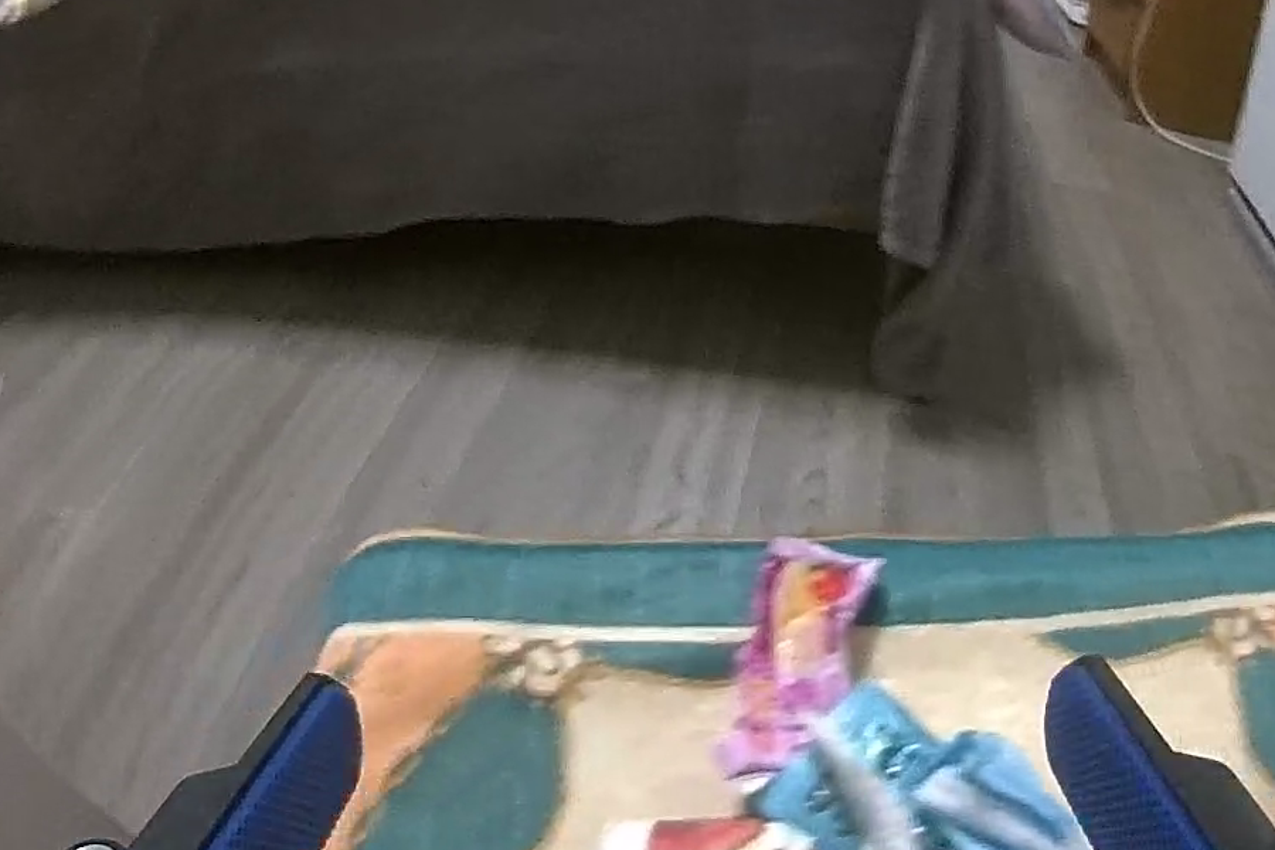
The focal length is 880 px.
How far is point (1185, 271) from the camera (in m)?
1.05
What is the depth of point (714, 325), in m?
0.93
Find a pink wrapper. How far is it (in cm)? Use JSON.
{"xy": [812, 590], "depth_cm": 35.4}
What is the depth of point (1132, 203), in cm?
118.8
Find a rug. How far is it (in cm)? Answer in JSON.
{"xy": [536, 692], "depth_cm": 34.4}
